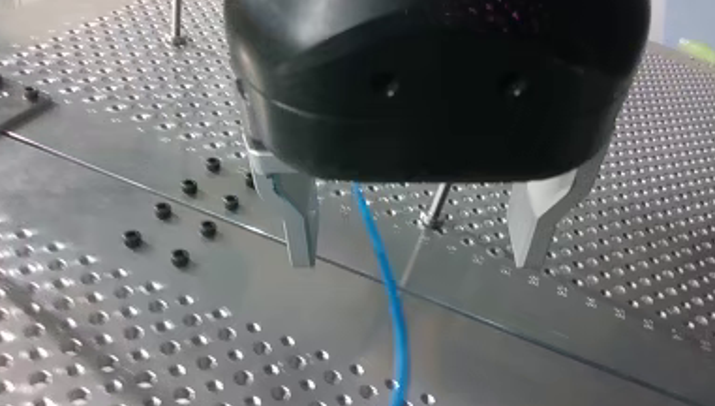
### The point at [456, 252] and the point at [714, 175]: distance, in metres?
0.35 m

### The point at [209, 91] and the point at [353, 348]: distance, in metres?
0.28 m

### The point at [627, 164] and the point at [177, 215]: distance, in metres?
0.42 m

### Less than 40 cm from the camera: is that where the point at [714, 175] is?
no

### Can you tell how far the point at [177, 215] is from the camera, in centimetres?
36 cm

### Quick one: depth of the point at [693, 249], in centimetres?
46 cm

